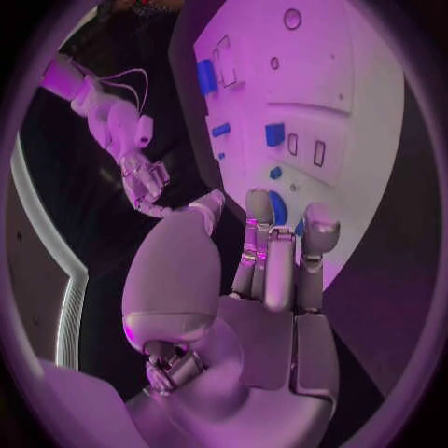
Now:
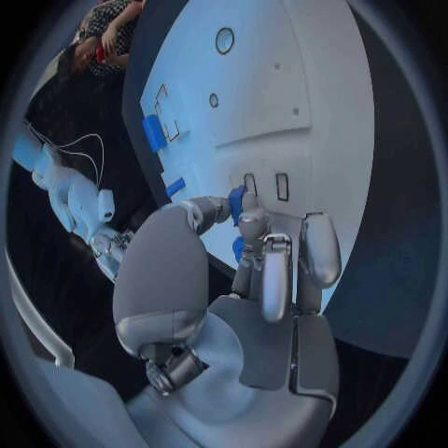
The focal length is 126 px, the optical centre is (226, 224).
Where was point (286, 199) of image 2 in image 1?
[320, 165]
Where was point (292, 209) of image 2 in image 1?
[323, 175]
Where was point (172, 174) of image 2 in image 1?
[219, 117]
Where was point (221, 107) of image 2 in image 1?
[280, 71]
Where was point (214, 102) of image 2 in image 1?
[274, 64]
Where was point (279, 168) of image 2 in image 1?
[319, 137]
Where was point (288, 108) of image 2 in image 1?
[336, 92]
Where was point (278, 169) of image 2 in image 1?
[319, 137]
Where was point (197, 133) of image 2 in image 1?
[252, 86]
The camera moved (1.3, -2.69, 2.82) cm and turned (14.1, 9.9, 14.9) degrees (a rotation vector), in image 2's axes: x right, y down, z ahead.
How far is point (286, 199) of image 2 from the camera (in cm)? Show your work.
Match in image 1: (320, 165)
Lens distortion: too large to triangulate
Estimated depth: about 12.0 cm
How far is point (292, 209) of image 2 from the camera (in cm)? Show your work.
Match in image 1: (323, 175)
Lens distortion: too large to triangulate
Estimated depth: about 12.1 cm
